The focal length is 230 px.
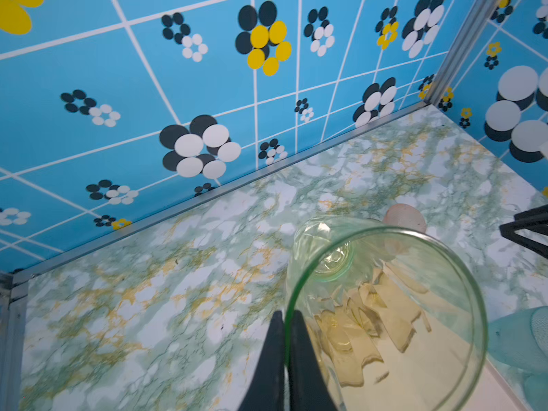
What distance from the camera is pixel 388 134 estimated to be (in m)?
0.653

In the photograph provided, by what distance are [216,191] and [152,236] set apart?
16.8 cm

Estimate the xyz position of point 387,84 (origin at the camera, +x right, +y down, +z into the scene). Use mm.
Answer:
(321, -319, 621)

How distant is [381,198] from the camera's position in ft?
1.814

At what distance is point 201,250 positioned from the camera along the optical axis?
19.79 inches

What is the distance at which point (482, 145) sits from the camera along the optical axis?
0.626 meters

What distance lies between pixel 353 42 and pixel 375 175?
0.963ft

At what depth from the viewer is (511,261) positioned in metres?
0.472

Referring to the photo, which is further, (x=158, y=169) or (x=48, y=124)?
(x=158, y=169)

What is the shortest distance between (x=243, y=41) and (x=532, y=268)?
70.4 centimetres

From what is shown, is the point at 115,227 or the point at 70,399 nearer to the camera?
the point at 70,399

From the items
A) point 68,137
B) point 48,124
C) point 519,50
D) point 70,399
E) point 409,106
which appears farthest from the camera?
point 409,106

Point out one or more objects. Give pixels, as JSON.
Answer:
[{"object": "green glass", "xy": [388, 285]}]

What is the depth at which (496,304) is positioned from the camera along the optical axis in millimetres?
436

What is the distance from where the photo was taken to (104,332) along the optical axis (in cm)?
43.6

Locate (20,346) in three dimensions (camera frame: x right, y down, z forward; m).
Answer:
(-0.437, 0.227, 0.429)

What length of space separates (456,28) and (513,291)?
0.619 m

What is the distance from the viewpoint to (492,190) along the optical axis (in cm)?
55.5
